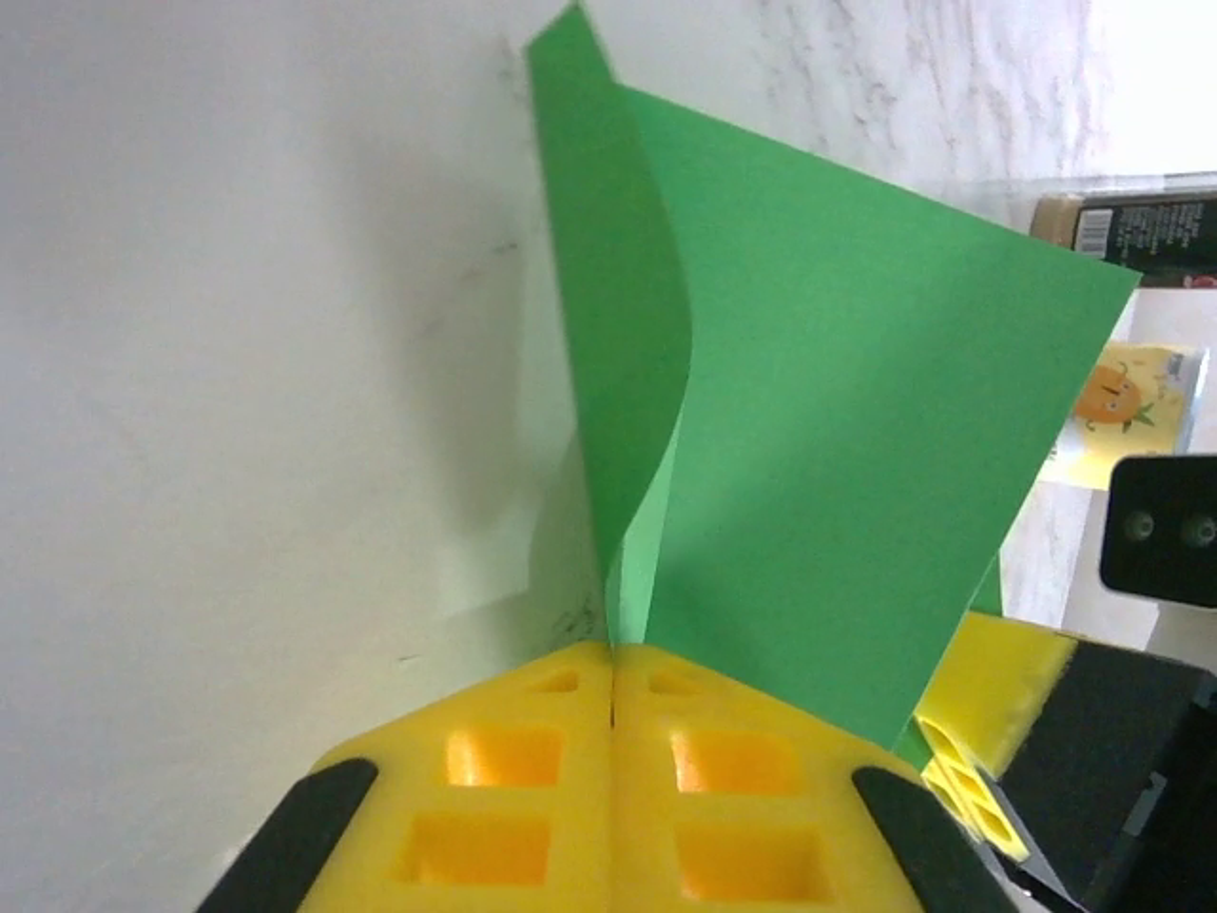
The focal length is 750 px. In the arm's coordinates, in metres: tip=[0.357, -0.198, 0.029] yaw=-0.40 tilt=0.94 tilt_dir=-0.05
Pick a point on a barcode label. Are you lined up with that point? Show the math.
Barcode label: pixel (1096, 219)
Spot straight below the gripper: (511, 641)
Gap right in the picture ≈ 0.286 m
Gap up in the picture ≈ 0.074 m
Picture right, in the arm's axes = (cos(yaw), sin(yaw)) = (cos(-0.40), sin(-0.40)) = (0.921, -0.389)
Picture up, in the arm's axes = (-sin(yaw), cos(yaw)) = (0.389, 0.921)
Move = gap right × picture right + gap up × picture up = 0.286 × (0.921, -0.389) + 0.074 × (0.389, 0.921) = (0.292, -0.043) m
Target = tip + move = (0.357, -0.198) + (0.292, -0.043) = (0.649, -0.241) m
Length of the move = √(0.292² + (-0.043)²) = 0.295 m
Lined up (within 0.02 m)? 0.295 ≥ 0.02, so no
